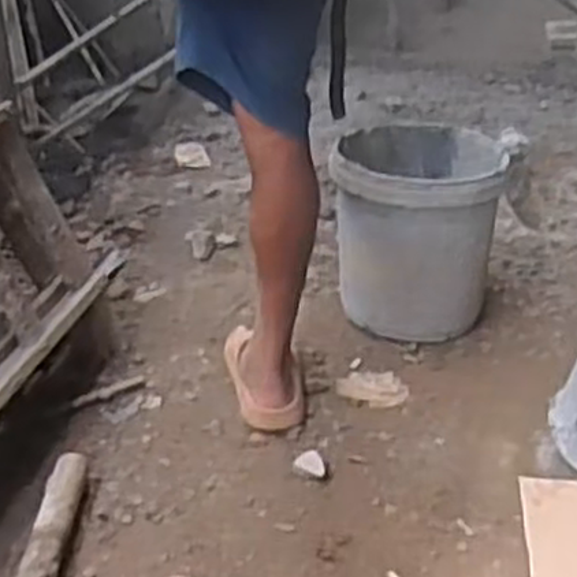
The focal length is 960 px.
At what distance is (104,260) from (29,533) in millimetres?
802

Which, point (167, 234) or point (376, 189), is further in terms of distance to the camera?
point (167, 234)

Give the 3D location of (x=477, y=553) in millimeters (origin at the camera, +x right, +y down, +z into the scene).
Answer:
(238, 330, 1278)

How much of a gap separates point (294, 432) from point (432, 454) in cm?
20.9

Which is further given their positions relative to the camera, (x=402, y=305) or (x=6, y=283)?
(x=402, y=305)

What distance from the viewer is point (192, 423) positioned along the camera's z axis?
5.044ft

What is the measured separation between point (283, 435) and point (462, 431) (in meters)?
0.267

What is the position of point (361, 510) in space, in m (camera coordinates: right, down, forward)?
(0.098, 0.297, 1.353)

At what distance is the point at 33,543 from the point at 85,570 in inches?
2.99

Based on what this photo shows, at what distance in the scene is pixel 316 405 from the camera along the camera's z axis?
1.560 metres

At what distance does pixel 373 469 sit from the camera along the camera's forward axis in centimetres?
142.0

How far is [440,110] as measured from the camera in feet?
8.455

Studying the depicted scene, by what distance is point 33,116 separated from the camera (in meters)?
2.622

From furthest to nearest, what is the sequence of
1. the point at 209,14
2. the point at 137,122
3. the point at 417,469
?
1. the point at 137,122
2. the point at 417,469
3. the point at 209,14

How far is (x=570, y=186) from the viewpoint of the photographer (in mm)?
2222

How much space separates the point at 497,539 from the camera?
1294 mm

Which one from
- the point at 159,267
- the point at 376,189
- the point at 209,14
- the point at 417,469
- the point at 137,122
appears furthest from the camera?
the point at 137,122

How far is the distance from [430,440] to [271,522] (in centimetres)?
28.0

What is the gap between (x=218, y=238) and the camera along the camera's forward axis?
200.1 centimetres

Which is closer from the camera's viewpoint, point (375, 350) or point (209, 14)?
point (209, 14)

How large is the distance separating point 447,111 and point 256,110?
1.327 m

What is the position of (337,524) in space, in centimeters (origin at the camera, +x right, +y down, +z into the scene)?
(6.3, 31.0, 133.2)

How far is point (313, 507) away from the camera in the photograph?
4.456ft
